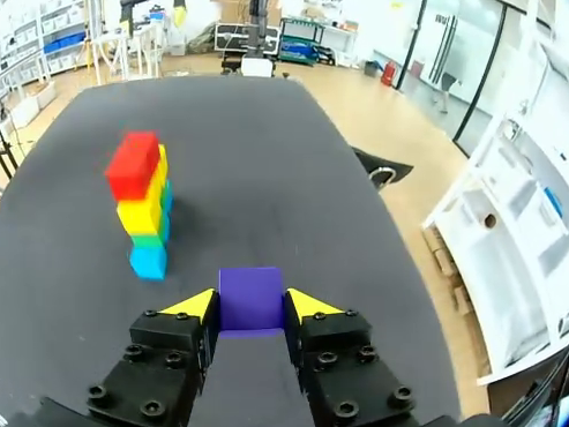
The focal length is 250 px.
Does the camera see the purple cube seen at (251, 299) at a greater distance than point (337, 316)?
yes

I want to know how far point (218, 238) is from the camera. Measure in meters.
The depth is 0.272 m.

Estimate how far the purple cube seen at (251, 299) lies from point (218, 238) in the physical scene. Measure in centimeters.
Approximately 17.5 cm.

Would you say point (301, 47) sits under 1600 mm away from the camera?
no

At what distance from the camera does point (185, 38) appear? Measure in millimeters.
Depth: 2841 mm.

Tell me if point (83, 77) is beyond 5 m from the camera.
no

